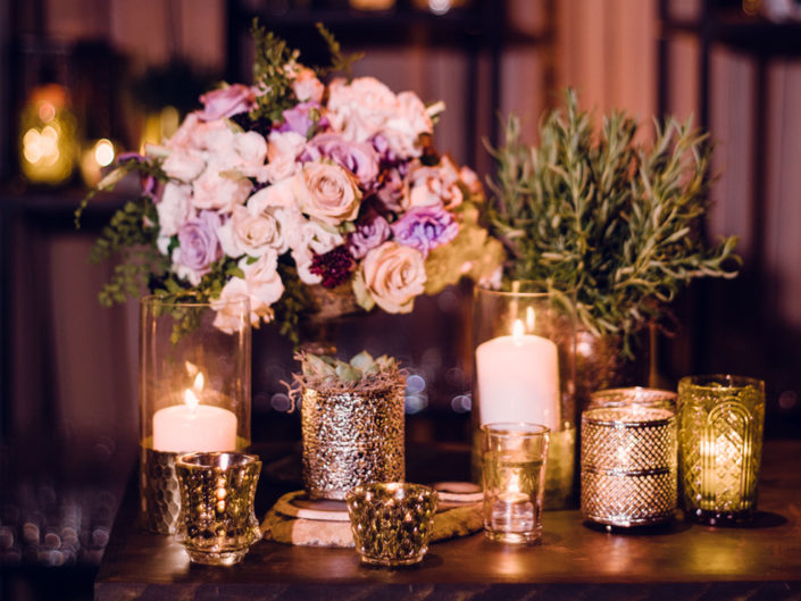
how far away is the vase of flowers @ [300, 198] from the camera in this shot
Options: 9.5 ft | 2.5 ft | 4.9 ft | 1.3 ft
4.9 ft
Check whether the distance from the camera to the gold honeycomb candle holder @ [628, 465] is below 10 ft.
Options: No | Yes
Yes
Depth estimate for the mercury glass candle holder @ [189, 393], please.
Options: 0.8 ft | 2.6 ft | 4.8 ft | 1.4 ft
4.8 ft
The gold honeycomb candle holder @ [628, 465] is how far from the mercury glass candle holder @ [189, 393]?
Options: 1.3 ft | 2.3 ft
1.3 ft
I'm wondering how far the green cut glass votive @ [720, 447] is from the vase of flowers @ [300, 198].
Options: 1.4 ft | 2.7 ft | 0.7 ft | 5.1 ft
1.4 ft
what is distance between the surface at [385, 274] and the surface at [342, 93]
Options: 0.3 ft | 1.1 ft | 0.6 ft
0.6 ft
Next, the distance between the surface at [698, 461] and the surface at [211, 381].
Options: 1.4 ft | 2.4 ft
1.4 ft
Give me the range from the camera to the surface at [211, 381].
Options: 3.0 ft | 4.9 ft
4.9 ft
